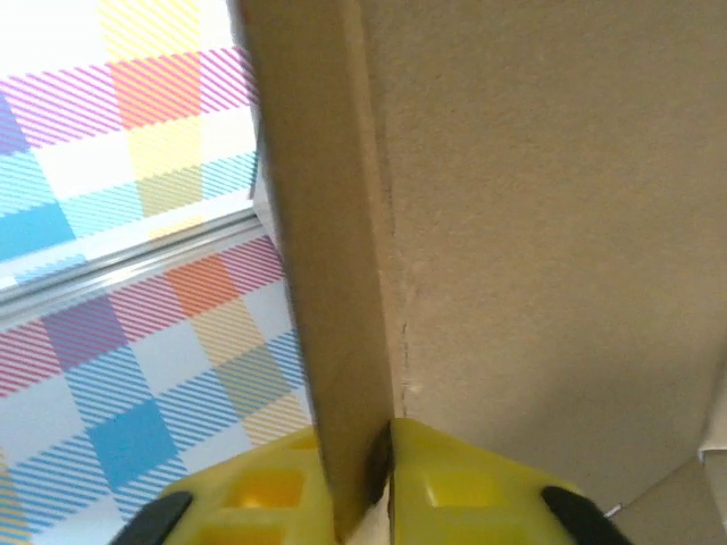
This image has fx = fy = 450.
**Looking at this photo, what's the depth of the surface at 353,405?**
74 millimeters

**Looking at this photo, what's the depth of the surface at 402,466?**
71 millimeters

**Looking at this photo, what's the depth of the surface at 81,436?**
575 millimeters

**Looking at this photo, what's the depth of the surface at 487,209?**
115 millimeters

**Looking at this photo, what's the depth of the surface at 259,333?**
703 millimeters

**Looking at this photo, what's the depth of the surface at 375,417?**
81 millimeters

